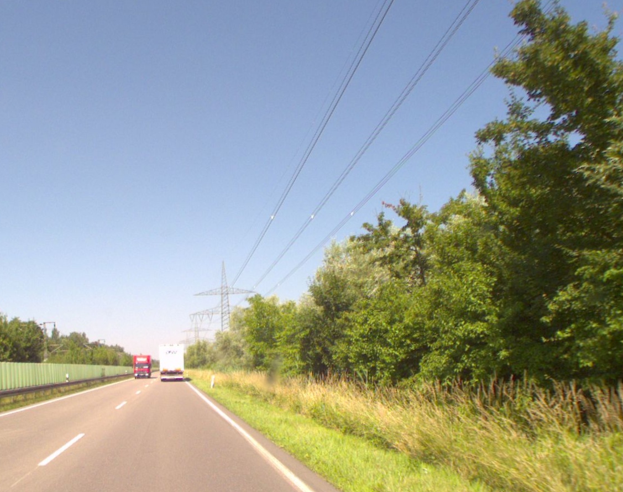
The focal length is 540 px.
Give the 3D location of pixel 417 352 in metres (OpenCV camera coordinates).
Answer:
(2.92, 3.10, 16.65)

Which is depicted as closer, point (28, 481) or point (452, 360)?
point (28, 481)

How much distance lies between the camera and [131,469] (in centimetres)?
723

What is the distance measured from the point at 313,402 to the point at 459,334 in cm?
456

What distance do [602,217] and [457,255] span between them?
427cm

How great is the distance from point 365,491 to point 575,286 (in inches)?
261

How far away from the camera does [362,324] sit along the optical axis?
1953 centimetres

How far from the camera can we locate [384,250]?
2362 cm

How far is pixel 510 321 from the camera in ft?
40.9

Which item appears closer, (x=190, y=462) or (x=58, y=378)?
(x=190, y=462)

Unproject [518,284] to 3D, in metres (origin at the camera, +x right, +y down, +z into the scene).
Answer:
(3.78, 0.86, 11.83)

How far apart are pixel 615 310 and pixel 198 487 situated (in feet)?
23.4

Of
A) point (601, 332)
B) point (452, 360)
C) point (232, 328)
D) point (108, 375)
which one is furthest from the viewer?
point (232, 328)

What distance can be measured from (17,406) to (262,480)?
1729cm

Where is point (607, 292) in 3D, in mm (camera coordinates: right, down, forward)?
(4480, 865, 10125)

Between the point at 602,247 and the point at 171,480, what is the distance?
8.65 m

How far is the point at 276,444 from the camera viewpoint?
10.1 meters

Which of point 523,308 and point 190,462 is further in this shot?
point 523,308

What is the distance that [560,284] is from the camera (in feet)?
38.7

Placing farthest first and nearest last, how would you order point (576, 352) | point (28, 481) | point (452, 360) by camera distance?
point (452, 360), point (576, 352), point (28, 481)

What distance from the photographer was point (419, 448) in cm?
881

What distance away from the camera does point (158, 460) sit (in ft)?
26.6

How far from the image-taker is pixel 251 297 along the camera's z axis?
138 feet
